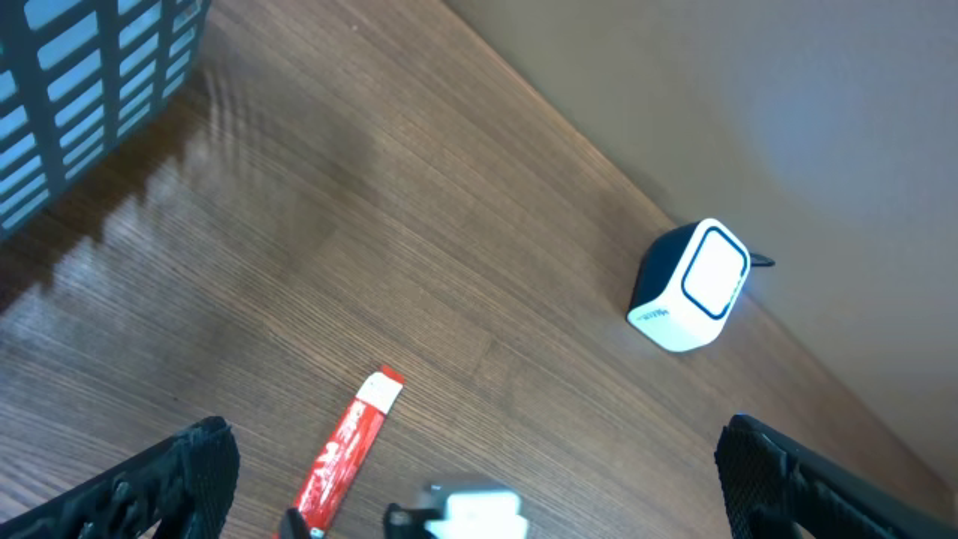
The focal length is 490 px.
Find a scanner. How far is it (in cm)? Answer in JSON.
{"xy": [692, 285], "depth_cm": 48.9}
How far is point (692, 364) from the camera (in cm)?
56.4
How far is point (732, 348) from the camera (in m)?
0.614
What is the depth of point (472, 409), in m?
0.400
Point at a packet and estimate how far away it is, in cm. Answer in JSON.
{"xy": [348, 446], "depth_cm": 33.6}
